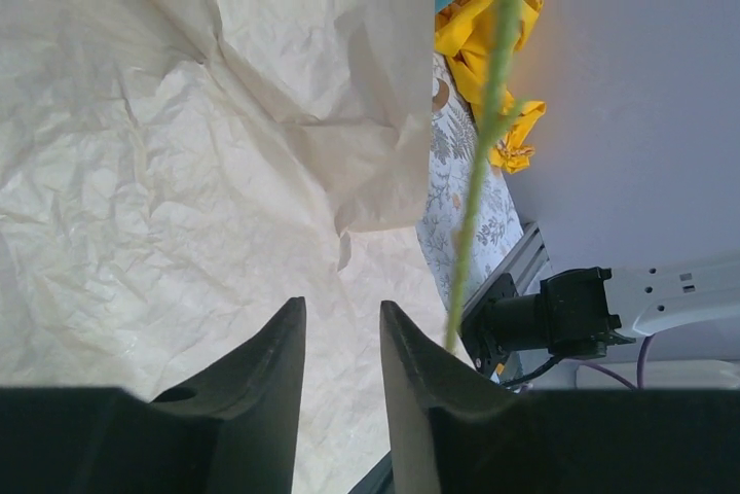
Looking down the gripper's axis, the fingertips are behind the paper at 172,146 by 13.1 centimetres.
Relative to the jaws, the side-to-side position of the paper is 10.3 centimetres left.
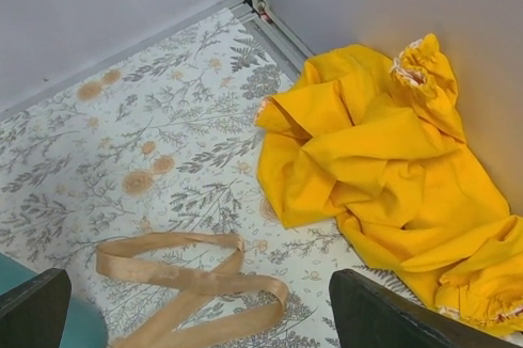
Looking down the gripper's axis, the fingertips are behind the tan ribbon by 12.9 centimetres.
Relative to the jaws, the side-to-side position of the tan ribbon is 4.7 centimetres left.
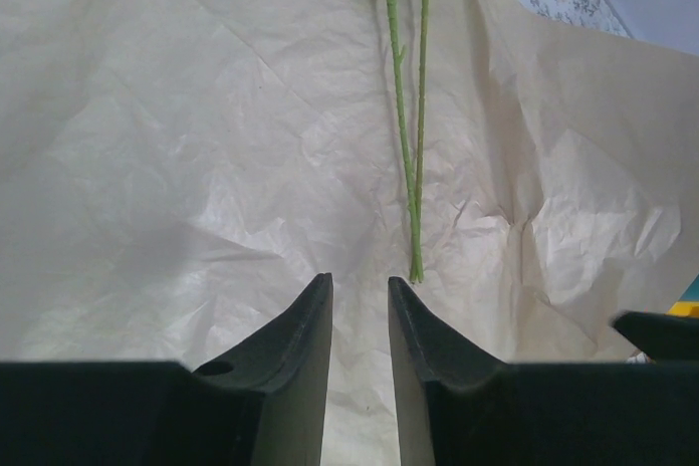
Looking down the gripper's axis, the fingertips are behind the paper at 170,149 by 11.0 centimetres.
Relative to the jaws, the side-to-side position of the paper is 11.1 centimetres left.
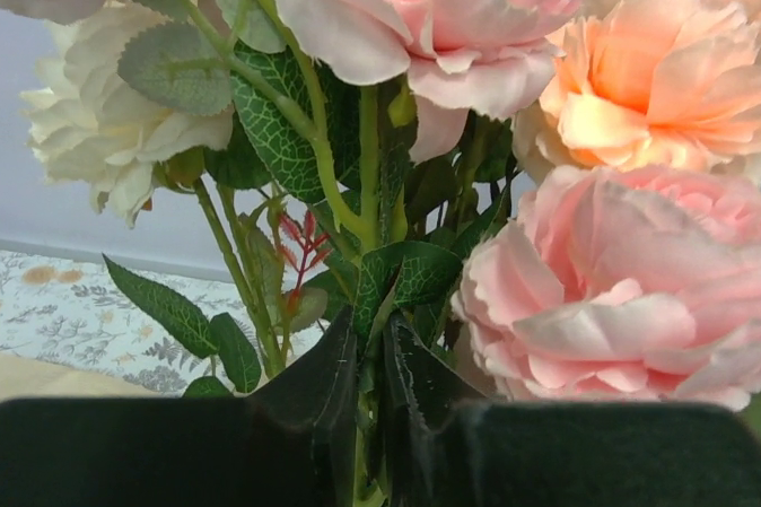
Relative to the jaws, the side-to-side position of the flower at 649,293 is 5.1 centimetres right.
